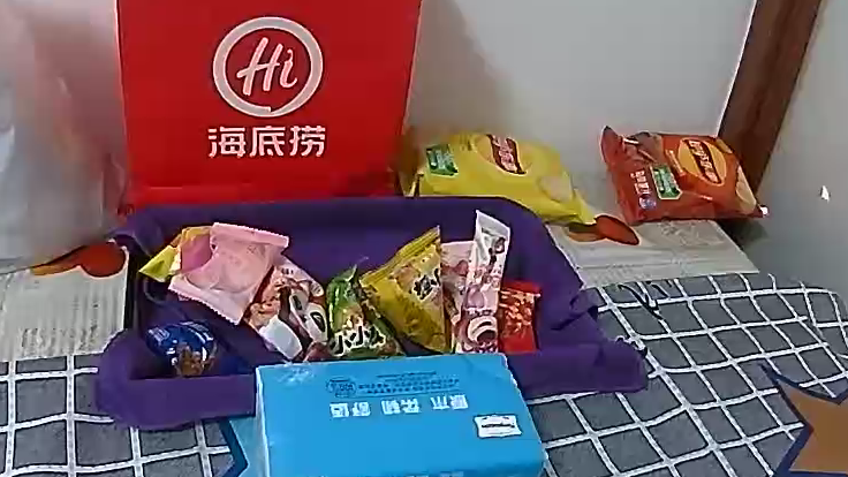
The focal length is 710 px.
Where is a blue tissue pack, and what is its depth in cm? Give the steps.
Pixel: (399, 438)
Endpoints: (256, 450), (534, 427)
Apparent span = √((534 − 256)² + (450 − 427)²) = 279 px
Actual span ≈ 15.5 cm
Depth = focal length × actual span / apparent span = 710 × 15.5 / 279 = 39.4 cm
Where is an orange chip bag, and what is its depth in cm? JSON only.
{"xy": [675, 175], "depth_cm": 70.9}
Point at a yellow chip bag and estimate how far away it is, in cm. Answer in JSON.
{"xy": [497, 173], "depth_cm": 64.9}
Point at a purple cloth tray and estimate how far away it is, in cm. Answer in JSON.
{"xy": [554, 265], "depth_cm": 55.7}
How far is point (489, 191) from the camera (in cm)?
63.6
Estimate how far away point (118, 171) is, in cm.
59.8
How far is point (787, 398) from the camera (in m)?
0.519
